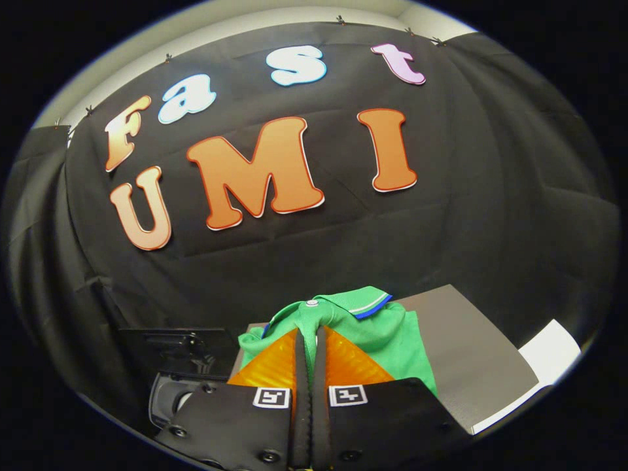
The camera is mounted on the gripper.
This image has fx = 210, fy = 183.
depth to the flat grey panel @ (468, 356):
7 inches
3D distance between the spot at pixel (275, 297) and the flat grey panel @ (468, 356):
25 inches
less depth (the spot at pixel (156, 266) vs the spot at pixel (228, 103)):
the spot at pixel (228, 103)
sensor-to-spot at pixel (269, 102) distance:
20 inches
